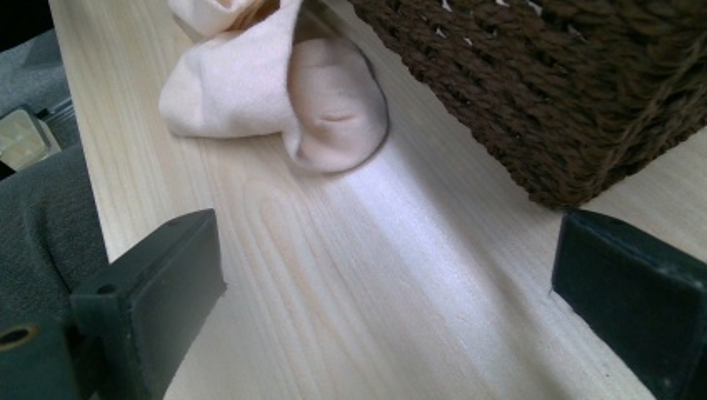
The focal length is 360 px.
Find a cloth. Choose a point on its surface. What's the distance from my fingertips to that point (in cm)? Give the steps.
Where the fingertips would meet: pixel (381, 220), depth ≈ 11.2 cm
Cloth: pixel (254, 85), depth ≈ 14.9 cm
Forward = object depth − fingertip depth = 14.9 − 11.2 = 3.7 cm
Right of the fingertips ≈ -5.0 cm
Down from the fingertips ≈ -5.4 cm
Distance = √(forward² + right² + down²) = √(3.7² + (-5.0)² + (-5.4)²) = 8.2 cm
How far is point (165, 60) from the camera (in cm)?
21.2
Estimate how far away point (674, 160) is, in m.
0.136
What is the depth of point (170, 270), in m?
0.067
